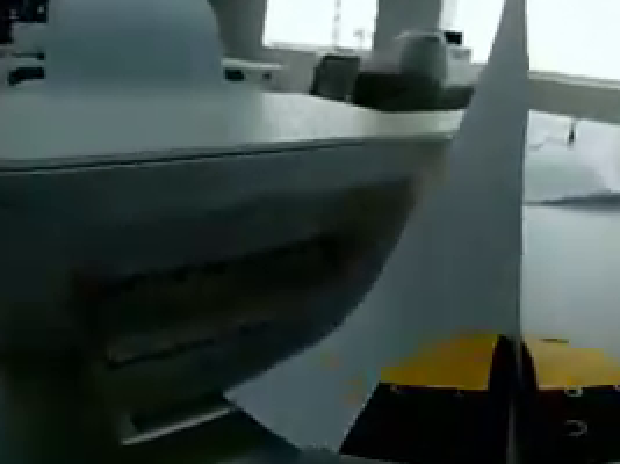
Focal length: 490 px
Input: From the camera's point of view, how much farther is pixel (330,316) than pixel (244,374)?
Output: Depth difference is 6.6 cm.
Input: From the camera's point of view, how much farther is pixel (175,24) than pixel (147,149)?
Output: Depth difference is 29.2 cm.
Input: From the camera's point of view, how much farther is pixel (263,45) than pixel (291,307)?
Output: Depth difference is 444.8 cm.
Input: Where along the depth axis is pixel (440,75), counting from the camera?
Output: Roughly 241.8 cm from the viewpoint.
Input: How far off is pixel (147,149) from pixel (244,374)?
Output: It comes to 13.8 cm.
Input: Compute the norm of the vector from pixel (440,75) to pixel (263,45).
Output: My estimate is 288.2 cm.
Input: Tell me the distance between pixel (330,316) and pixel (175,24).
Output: Just about 39.8 cm.
